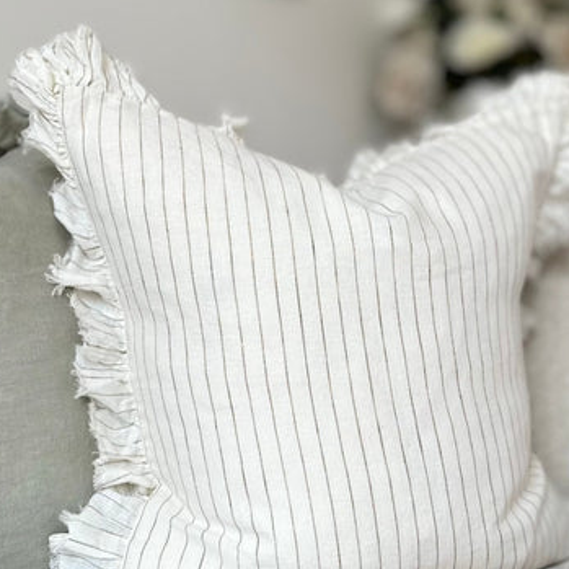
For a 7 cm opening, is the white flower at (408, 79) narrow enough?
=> No.
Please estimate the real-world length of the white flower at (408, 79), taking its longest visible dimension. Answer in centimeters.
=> Roughly 16.6 cm at its longest.
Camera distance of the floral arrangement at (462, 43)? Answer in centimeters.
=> About 275.8 cm.
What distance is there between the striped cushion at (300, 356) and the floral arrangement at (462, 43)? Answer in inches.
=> I'd say 56.7 in.
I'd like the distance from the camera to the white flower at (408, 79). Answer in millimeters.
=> Roughly 2805 mm from the viewpoint.
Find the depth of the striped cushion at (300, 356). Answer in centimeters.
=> Close to 143.7 cm.
